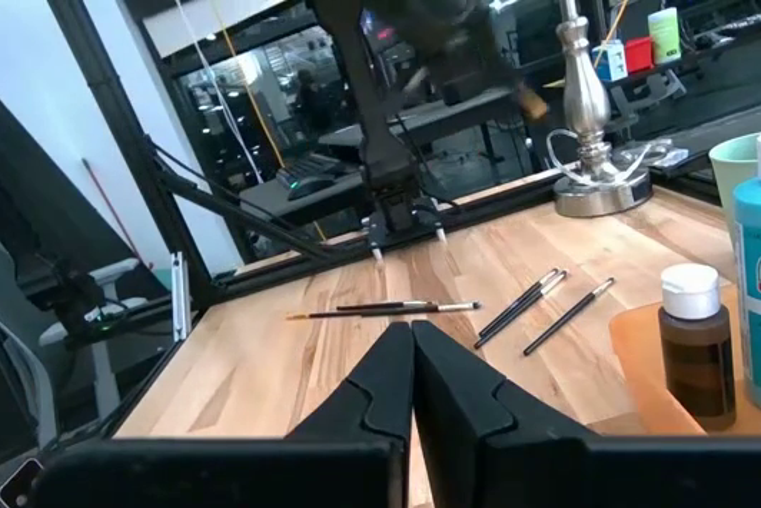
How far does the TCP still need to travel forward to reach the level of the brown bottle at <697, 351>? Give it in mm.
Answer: Approximately 123 millimeters.
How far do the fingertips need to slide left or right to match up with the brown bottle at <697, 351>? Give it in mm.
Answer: 167 millimeters to the right.
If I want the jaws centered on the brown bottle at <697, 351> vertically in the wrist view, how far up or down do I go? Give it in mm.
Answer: 81 millimeters down.
